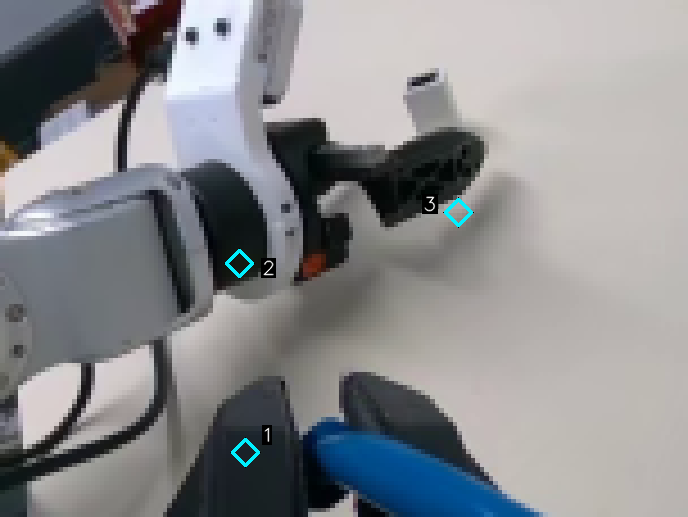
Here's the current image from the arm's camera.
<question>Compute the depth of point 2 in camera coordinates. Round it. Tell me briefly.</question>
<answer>By my estimate, point 2 is 28 centimetres from the camera.</answer>
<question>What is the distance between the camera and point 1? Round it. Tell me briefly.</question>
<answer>The camera depth at point 1 is 7 centimetres.</answer>
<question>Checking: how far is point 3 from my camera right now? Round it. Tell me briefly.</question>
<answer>The depth of point 3 is 34 centimetres.</answer>
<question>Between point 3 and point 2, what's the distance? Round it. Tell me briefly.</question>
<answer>Point 3 and point 2 are 11 centimetres apart.</answer>
